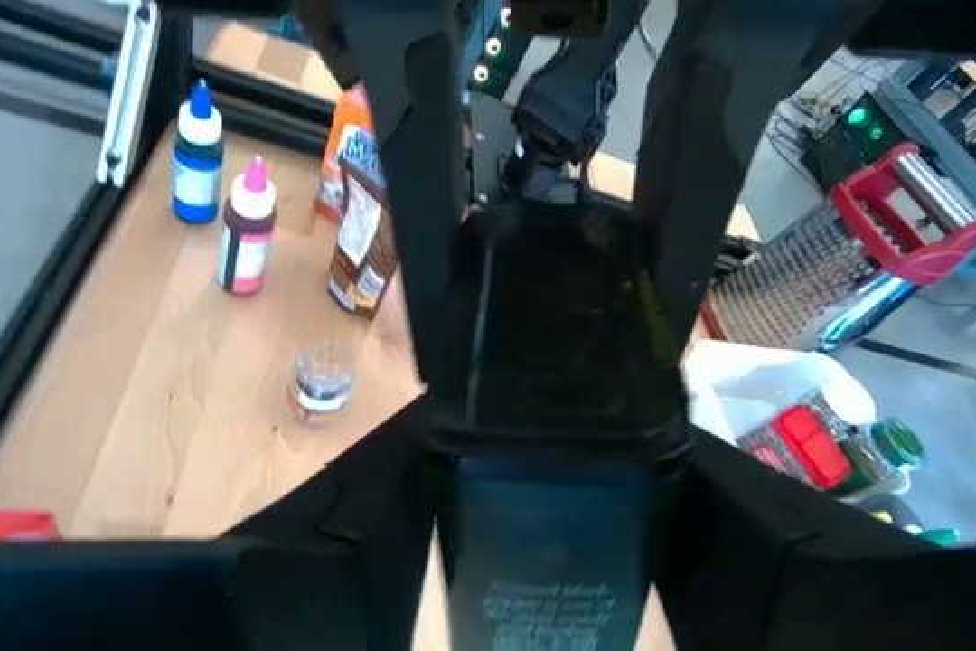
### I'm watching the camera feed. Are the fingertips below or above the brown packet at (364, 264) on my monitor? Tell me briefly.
The fingertips appear below the brown packet at (364, 264) in the image.

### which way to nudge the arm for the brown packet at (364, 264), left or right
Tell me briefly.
Going by the photo, left.

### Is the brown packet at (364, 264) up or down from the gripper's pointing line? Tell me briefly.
It's down in the gripper's frame.

